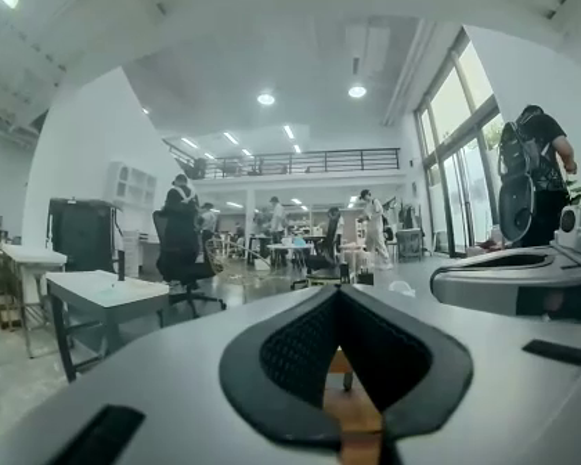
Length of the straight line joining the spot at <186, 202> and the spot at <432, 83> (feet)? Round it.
20
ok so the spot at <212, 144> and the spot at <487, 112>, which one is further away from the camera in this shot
spot at <212, 144>
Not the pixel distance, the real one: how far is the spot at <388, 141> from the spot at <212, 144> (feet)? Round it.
21
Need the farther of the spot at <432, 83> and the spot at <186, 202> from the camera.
spot at <432, 83>
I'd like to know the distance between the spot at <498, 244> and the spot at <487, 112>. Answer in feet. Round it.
7
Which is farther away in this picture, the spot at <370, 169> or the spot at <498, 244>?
spot at <370, 169>
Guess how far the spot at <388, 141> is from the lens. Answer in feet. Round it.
20
